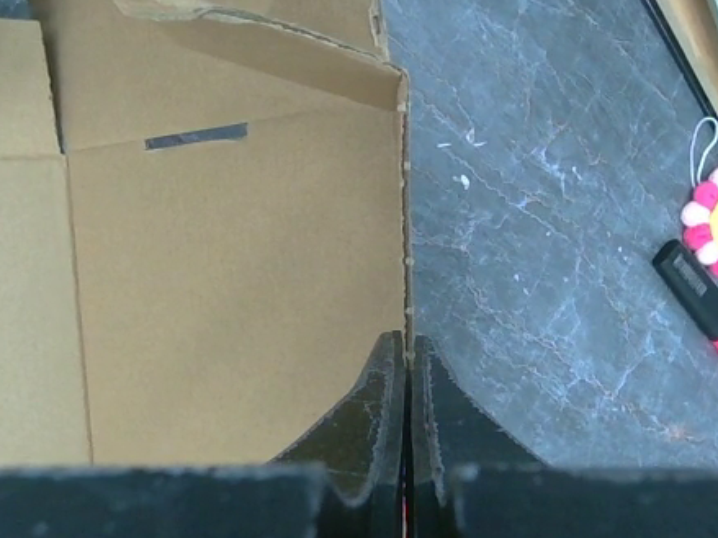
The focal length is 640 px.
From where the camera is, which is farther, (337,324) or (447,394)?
(337,324)

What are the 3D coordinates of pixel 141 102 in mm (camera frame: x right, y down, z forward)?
(-77, -60, 235)

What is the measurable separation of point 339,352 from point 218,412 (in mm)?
66

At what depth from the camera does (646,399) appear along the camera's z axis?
0.40 metres

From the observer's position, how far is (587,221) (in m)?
0.38

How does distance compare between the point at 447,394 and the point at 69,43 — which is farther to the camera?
the point at 69,43

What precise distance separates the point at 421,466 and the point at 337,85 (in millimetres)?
118

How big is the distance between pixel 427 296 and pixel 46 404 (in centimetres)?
18.7

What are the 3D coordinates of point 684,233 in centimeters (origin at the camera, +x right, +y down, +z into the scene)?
(21.3, -2.4, 40.0)

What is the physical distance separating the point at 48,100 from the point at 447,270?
0.670 feet

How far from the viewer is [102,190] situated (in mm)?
261

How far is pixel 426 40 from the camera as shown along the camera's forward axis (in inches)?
13.25

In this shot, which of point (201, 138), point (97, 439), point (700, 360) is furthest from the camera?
point (700, 360)

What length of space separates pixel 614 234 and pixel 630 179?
37 mm

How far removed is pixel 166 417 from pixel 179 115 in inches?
4.52

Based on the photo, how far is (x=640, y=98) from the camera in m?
0.38

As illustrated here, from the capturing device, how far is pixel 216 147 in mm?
212

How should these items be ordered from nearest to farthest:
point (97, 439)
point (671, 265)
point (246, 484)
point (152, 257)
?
point (246, 484) → point (152, 257) → point (97, 439) → point (671, 265)

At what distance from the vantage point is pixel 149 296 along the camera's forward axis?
0.25m

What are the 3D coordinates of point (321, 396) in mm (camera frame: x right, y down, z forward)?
(-11, 39, 198)

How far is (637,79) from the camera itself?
15.04 inches

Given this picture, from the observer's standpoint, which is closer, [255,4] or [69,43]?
[255,4]

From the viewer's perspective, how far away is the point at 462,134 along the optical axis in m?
0.35
